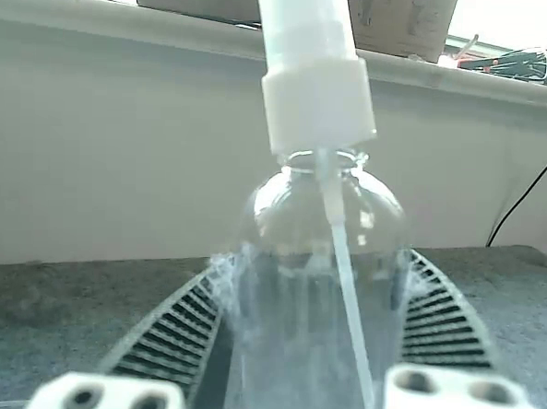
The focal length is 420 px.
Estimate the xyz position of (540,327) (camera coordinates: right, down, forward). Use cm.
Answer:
(29.5, 13.6, 46.7)

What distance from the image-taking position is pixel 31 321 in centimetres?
34.9

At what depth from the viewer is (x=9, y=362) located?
30.2 cm

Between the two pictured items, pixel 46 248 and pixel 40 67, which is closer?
pixel 40 67

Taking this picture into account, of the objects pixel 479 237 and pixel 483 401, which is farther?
pixel 479 237

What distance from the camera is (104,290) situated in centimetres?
40.7

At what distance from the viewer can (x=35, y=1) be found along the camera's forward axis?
0.331m

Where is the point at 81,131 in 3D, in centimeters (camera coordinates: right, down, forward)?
(-18.8, -7.2, 40.6)

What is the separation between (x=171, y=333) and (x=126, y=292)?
13.32 inches

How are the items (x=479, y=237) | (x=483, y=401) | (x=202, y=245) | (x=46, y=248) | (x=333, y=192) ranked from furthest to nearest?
(x=479, y=237)
(x=202, y=245)
(x=46, y=248)
(x=333, y=192)
(x=483, y=401)

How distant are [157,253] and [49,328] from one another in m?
0.152

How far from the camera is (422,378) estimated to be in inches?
3.07

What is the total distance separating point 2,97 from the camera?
14.60 inches

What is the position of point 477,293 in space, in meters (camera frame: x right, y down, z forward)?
(0.254, 0.111, 0.525)

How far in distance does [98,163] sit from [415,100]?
15.28 inches

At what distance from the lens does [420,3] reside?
0.500m

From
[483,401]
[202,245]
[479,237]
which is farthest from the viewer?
[479,237]

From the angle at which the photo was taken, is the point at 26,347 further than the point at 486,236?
No

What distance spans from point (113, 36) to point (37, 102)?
0.307 ft

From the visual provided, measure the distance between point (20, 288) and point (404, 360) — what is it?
40.2 cm

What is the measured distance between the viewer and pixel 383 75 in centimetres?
48.3

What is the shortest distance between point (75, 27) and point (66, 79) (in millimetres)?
53

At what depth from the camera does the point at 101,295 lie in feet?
1.312
